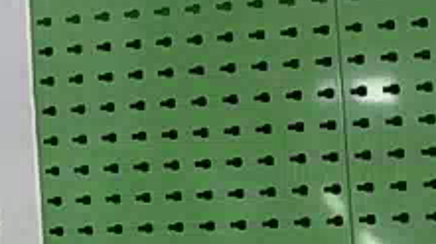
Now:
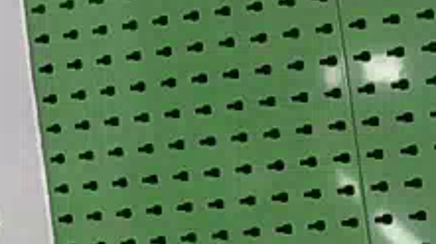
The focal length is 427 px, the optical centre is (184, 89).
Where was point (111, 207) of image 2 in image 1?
[103, 222]
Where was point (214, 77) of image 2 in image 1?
[213, 101]
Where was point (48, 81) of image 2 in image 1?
[48, 93]
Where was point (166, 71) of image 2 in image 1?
[166, 92]
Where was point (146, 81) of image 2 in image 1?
[146, 100]
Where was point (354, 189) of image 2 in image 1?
[342, 218]
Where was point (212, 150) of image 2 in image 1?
[206, 172]
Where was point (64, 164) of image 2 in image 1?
[58, 176]
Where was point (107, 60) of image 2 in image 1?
[109, 76]
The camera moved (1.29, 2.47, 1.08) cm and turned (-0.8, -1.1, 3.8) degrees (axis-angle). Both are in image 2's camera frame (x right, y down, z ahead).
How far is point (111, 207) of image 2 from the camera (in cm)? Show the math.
Match in image 1: (103, 222)
Lens distortion: small
With the camera's turn undone = (103, 222) rotated by (0.8, 1.1, -3.8) degrees = (120, 220)
Shift in y = 220 - 207 = 13 px
Pixels from centre = 220 - 89 = 131 px
Depth = (focal length * move down - pixels from centre * move ahead) / shift = (427 * 2.47 - 131 * 1.08) / 13 = (1054.69 - 141.48) / 13 = 913.21 / 13 = 70.2 cm
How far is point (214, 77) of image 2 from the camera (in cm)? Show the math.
Match in image 1: (213, 101)
Lens distortion: small
With the camera's turn undone = (213, 101) rotated by (0.8, 1.1, -3.8) degrees = (222, 93)
Shift in y = 93 - 77 = 16 px
Pixels from centre = 93 - 89 = 4 px
Depth = (focal length * move down - pixels from centre * move ahead) / shift = (427 * 2.47 - 4 * 1.08) / 16 = (1054.69 - 4.32) / 16 = 1050.37 / 16 = 65.6 cm
